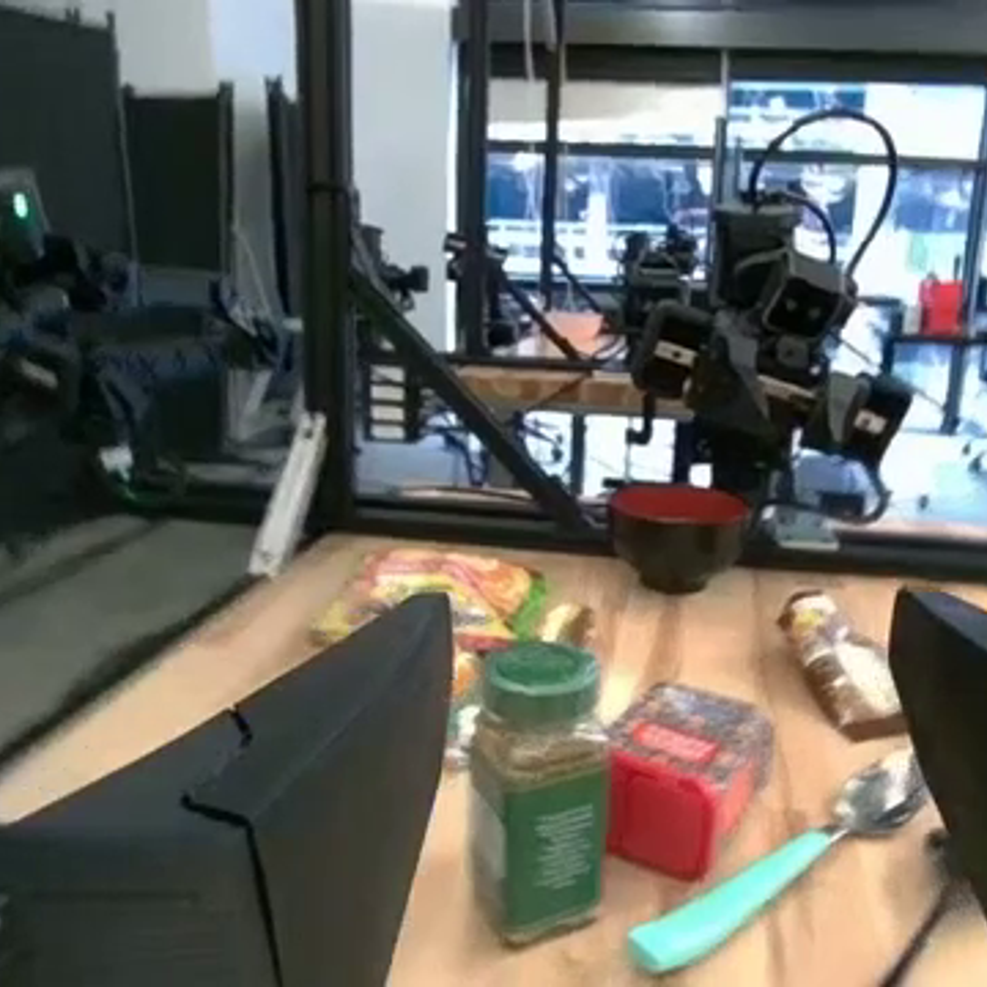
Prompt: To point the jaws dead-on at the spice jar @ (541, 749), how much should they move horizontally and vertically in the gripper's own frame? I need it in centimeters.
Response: left: 3.5 centimeters / down: 14.1 centimeters

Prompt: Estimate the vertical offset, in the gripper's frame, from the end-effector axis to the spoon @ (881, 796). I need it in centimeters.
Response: down: 22.5 centimeters

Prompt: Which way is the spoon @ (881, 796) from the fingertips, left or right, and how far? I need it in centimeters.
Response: right: 11.6 centimeters

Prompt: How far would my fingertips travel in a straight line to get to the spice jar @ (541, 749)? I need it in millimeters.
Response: 222 millimeters

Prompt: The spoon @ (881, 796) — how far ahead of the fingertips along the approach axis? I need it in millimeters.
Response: 244 millimeters

